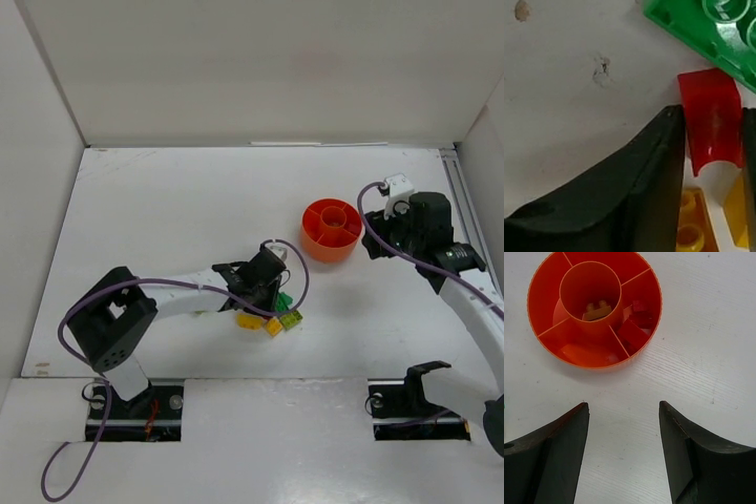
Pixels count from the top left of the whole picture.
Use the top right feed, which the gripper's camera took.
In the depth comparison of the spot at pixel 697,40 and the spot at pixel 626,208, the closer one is the spot at pixel 626,208.
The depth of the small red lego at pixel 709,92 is 0.136m.
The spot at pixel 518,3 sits 0.132m from the camera.
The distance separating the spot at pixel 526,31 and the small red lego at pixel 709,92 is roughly 0.052m.
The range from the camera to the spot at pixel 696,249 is 0.144m.
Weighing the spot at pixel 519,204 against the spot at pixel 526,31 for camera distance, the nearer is the spot at pixel 526,31.
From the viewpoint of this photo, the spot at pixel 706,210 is 0.159m away.
